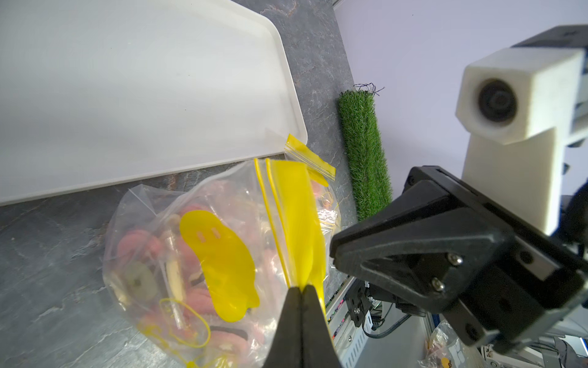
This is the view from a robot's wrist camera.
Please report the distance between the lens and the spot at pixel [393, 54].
About 62.5 centimeters from the camera.
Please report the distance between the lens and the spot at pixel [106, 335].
About 17.3 centimeters from the camera.
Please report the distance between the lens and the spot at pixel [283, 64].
About 38.8 centimeters from the camera.
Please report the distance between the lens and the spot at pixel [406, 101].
About 63.4 centimeters from the camera.
